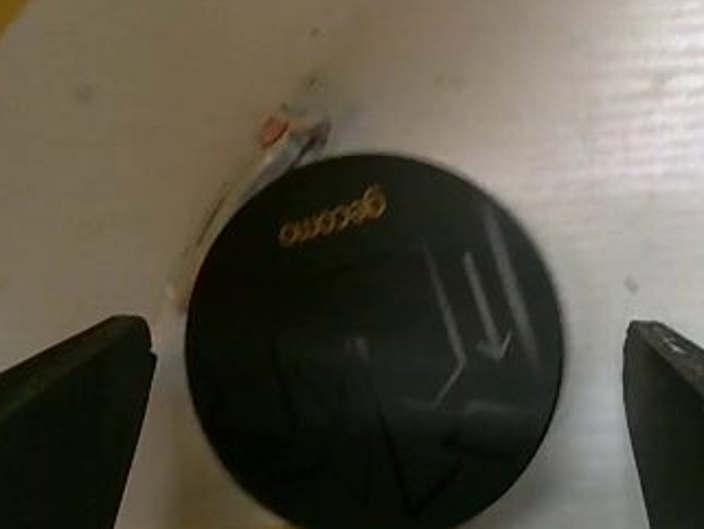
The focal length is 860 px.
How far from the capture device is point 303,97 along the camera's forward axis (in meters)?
0.170

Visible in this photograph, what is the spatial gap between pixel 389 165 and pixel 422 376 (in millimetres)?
34

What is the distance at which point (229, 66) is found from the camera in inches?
6.89

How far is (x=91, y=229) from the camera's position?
182 mm

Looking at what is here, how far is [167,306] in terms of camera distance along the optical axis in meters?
0.176

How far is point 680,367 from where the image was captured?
11.4cm

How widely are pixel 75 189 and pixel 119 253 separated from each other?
0.017 meters

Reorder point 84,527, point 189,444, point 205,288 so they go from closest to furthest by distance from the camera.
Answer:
point 84,527 < point 205,288 < point 189,444

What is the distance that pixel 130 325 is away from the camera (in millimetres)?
145

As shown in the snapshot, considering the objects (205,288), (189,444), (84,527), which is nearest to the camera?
(84,527)

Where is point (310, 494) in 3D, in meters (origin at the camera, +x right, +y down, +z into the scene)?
(-0.006, 0.036, 0.137)

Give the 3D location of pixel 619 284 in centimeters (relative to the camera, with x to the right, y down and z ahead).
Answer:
(4.8, 0.3, 15.1)

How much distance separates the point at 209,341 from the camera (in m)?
0.144

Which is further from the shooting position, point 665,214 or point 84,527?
point 665,214

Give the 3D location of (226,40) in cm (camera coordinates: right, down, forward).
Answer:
(-2.5, -4.5, 17.5)

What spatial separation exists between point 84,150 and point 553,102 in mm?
97

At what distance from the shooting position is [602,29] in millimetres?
154

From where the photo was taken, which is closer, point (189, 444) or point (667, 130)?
point (667, 130)

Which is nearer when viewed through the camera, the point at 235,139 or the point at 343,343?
the point at 343,343

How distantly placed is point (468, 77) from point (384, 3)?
2.3cm

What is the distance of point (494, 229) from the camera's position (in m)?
0.133

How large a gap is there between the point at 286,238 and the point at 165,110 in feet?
0.173

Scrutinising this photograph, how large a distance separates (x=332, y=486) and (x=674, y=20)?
3.96 inches
